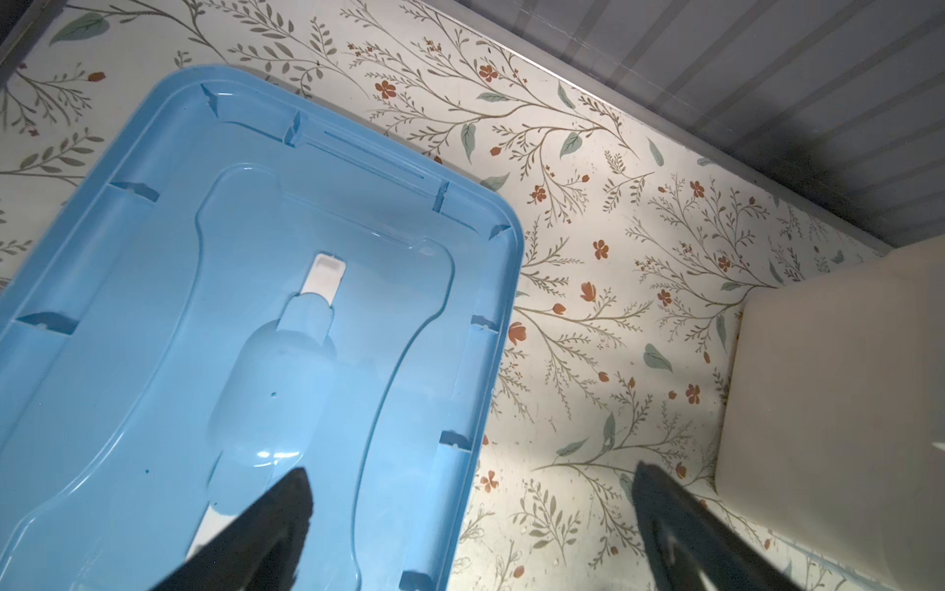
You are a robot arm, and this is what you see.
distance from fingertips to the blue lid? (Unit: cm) 17.7 cm from the fingertips.
